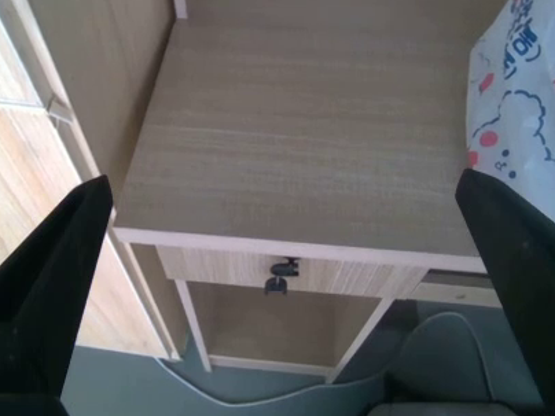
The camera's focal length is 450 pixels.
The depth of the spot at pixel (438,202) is 460 mm.
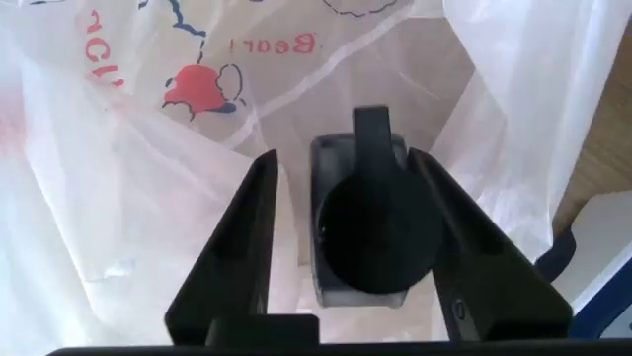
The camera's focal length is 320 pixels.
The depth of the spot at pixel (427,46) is 225 mm.
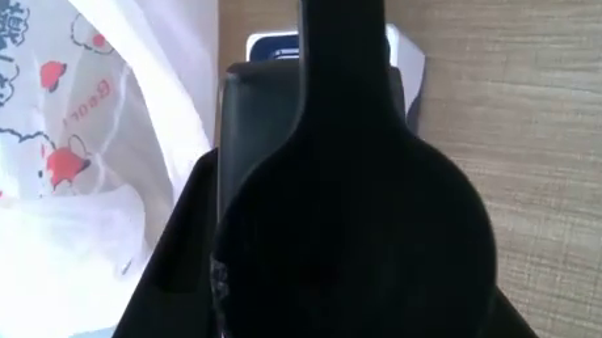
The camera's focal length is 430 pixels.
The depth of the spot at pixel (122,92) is 414 mm.
